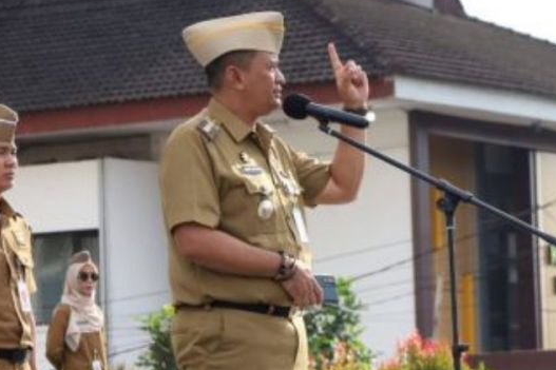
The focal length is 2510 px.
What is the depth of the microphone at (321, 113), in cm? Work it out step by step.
Opposite edges: (281, 102), (372, 122)
Real span across the view: about 28.7 cm
Apparent span = sqrt((372 - 281)^2 + (122 - 102)^2) = 93 px
Depth = focal length * real span / apparent span = 2510 * 28.7 / 93 = 774.6 cm
